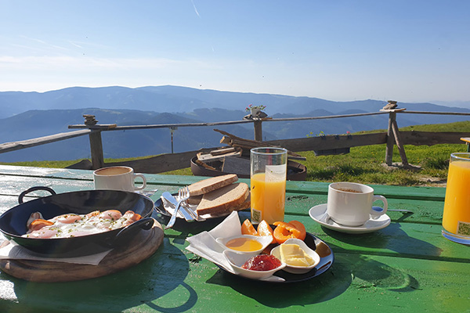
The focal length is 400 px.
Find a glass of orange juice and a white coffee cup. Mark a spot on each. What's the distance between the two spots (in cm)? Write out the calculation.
Glass of orange juice: pixel (268, 184), depth ≈ 78.2 cm
White coffee cup: pixel (352, 203), depth ≈ 74.0 cm
Offset in the image plane ≈ 15.7 cm
Depth offset = 78.2 − 74.0 = 4.2 cm
Total distance = √(offset in the image plane² + depth offset²) = √(15.7² + 4.2²) = 16.3 cm
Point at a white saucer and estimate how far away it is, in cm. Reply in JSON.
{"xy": [333, 225], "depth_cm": 75.2}
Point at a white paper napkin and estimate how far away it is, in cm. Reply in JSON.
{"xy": [210, 243], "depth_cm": 65.3}
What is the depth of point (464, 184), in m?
0.704
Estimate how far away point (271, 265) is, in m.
0.576
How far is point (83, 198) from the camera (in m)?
0.774
